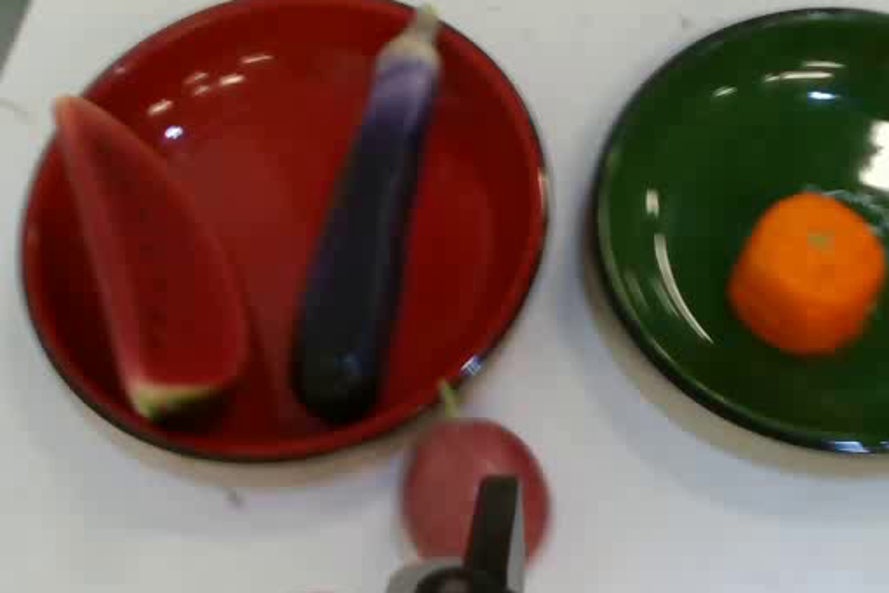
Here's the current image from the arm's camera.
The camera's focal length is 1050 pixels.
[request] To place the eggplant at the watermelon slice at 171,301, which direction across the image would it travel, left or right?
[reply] left
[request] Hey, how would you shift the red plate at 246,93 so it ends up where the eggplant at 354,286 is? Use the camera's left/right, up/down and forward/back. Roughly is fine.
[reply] right by 71 millimeters / down by 102 millimeters / back by 82 millimeters
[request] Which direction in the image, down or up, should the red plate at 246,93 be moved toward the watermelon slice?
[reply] down
